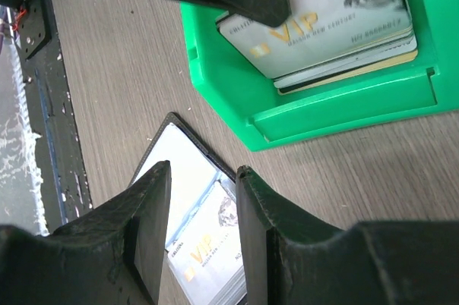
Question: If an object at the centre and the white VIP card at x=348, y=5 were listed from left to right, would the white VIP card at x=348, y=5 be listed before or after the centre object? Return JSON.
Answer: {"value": "after"}

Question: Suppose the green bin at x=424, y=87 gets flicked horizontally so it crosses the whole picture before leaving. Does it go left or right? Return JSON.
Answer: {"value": "left"}

